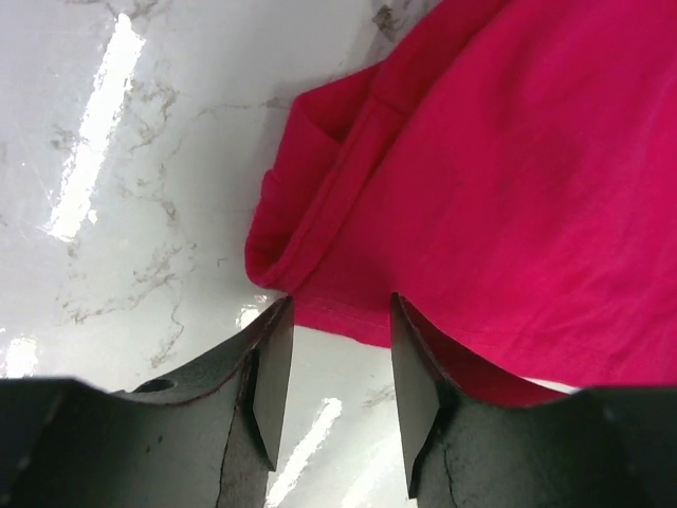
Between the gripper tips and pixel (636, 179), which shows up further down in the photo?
The gripper tips

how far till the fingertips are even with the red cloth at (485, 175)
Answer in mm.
37 millimetres

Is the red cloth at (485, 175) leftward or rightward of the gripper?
Right

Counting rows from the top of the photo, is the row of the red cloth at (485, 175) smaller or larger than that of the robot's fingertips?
Smaller

